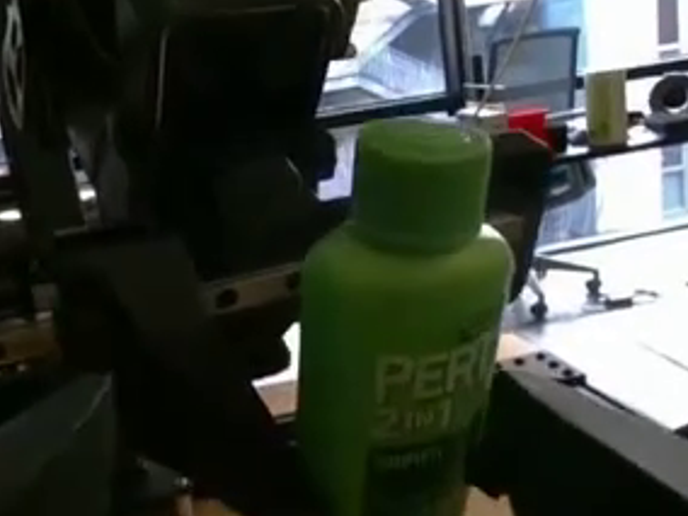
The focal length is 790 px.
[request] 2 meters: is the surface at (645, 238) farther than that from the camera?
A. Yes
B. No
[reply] A. Yes
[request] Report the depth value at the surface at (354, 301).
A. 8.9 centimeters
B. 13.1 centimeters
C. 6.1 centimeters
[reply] B. 13.1 centimeters
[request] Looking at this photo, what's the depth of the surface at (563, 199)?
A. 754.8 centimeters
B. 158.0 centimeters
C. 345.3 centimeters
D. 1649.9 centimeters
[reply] C. 345.3 centimeters
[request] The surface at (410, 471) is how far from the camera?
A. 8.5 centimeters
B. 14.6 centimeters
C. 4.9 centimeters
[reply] B. 14.6 centimeters
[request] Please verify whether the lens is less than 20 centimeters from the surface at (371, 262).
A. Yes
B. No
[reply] A. Yes
